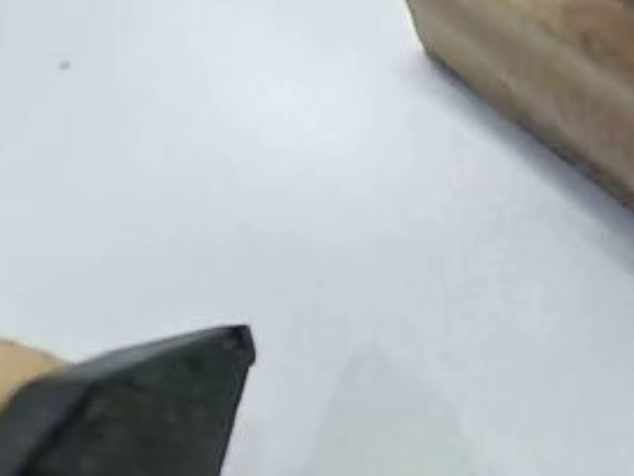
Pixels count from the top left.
Let me know the depth of the surface at column 584, row 467. -> It's about 0.090 m away.
Depth of the surface at column 303, row 440 from the viewer? -> I'd estimate 0.112 m.
How distant is the surface at column 584, row 467 from the surface at column 87, row 186? -> Roughly 0.127 m in a straight line.
What's the distance between the surface at column 577, row 182 and the surface at column 303, row 440? -> The distance is about 0.065 m.
Estimate the true distance between the surface at column 632, row 200 and the surface at column 131, row 356. -> The distance is about 0.080 m.
how far away is the surface at column 131, row 356 from the camera in this shot -> Depth: 0.079 m.
From the camera's point of view, which is nearer: the surface at column 577, row 182 or the surface at column 87, row 186? -> Looks like the surface at column 577, row 182.
Work out how far the surface at column 632, row 200 is from the camera's viewpoint. -> That's 0.110 m.
